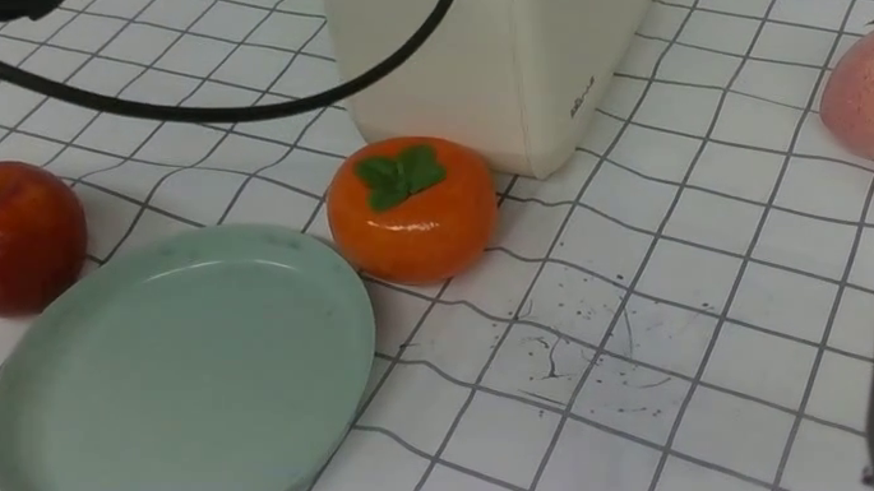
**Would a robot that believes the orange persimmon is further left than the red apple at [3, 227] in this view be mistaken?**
yes

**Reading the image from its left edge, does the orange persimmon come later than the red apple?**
yes

